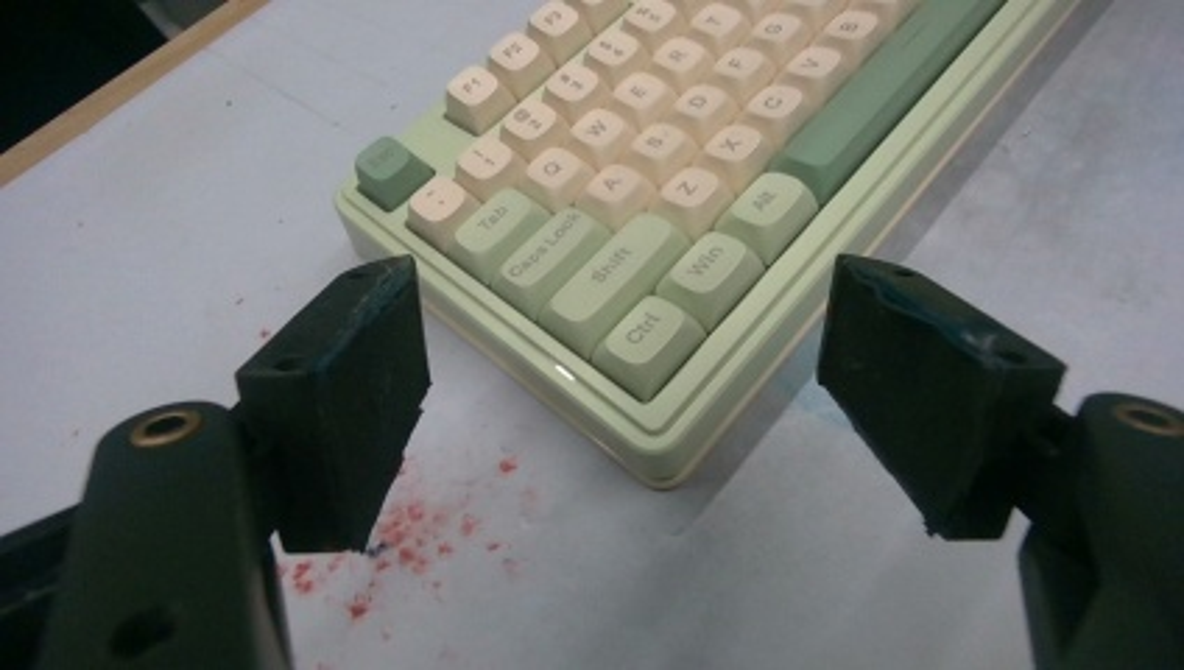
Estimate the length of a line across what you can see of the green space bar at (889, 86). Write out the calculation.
Physical span ≈ 1.6 cm
Edges: (866, 65), (909, 105)
Apparent span = √((909 − 866)² + (105 − 65)²) = 59 px
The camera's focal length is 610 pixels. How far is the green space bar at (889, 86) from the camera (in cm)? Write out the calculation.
Distance = focal length × physical span / apparent span = 610 × 1.6 / 59 = 16.5 cm
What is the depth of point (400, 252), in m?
0.177
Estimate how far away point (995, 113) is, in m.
0.185
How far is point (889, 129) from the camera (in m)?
0.166
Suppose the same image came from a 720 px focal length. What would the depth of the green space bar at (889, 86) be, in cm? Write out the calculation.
Distance = focal length × physical span / apparent span = 720 × 1.6 / 59 = 19.5 cm
